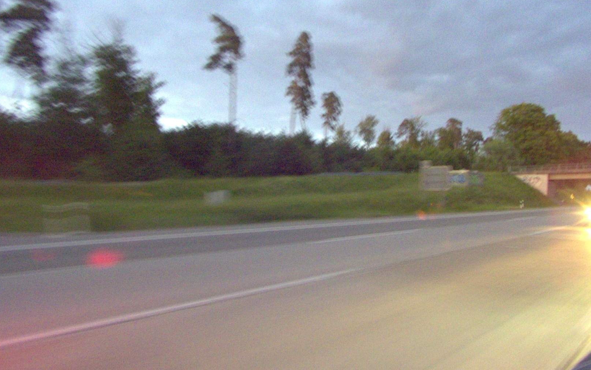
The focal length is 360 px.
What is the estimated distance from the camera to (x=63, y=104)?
43.8 meters

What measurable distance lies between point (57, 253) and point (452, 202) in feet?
131

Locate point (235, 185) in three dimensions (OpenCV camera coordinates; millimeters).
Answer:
(-6536, 22, 39411)

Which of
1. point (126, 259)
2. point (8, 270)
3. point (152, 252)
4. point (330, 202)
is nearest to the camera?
point (8, 270)

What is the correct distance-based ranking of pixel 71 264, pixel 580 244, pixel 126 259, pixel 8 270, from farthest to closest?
pixel 580 244 → pixel 126 259 → pixel 71 264 → pixel 8 270

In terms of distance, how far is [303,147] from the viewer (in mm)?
73657

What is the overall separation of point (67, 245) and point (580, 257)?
13768 millimetres

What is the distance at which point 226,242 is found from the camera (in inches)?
451

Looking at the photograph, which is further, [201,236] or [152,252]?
[201,236]

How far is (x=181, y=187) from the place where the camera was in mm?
35914

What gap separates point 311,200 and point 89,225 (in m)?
15.5

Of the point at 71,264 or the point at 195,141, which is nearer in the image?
the point at 71,264

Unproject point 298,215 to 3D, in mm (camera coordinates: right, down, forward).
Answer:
(215, 1961, 23964)

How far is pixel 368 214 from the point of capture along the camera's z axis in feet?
86.0

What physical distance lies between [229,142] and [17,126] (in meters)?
27.2

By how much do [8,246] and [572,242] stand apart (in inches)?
685

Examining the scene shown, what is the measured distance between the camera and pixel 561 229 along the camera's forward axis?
1659 centimetres

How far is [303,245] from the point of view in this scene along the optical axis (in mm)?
10887

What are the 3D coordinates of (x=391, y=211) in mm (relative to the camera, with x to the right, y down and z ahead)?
(8286, 2167, 31433)

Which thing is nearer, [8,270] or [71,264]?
[8,270]

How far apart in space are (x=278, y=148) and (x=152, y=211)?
41298 mm

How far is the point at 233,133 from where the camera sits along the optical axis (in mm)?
63871

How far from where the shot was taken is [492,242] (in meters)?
11.8
